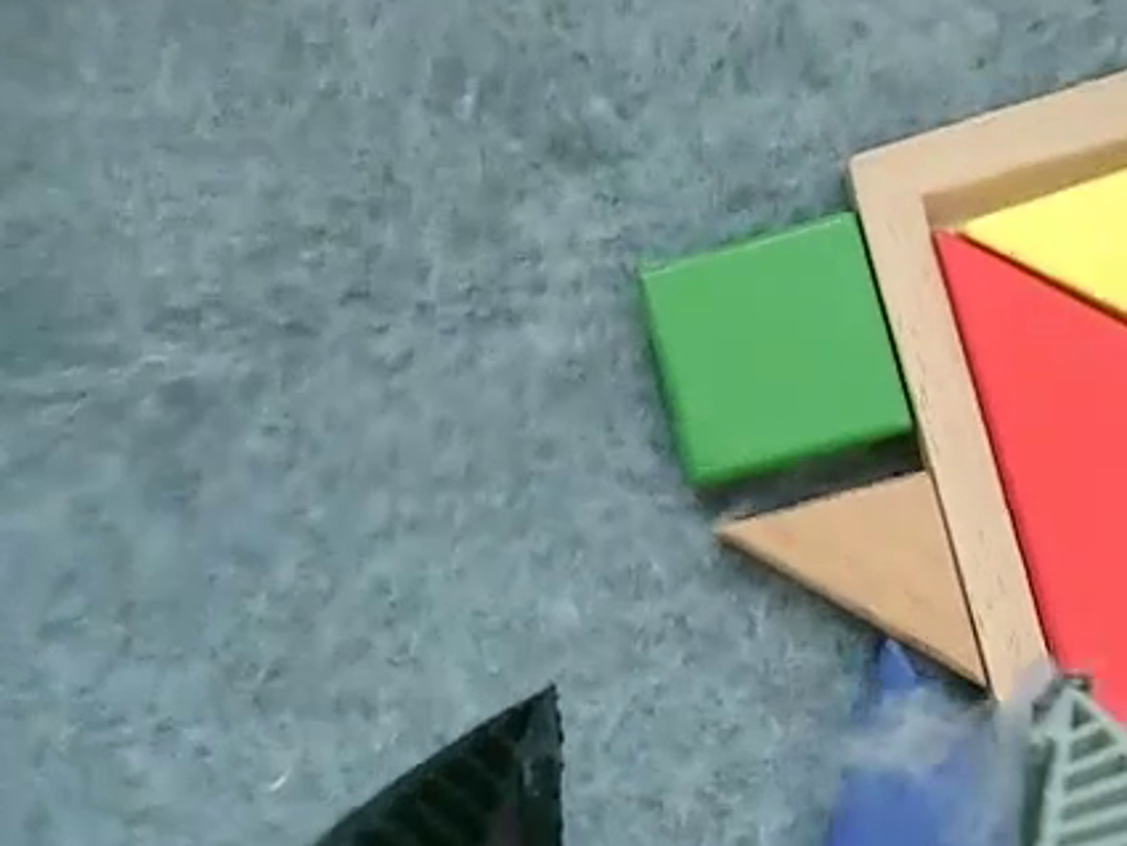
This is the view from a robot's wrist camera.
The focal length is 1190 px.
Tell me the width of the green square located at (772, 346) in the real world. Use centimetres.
3.5 centimetres
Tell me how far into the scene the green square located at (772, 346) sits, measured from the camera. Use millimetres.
185 millimetres
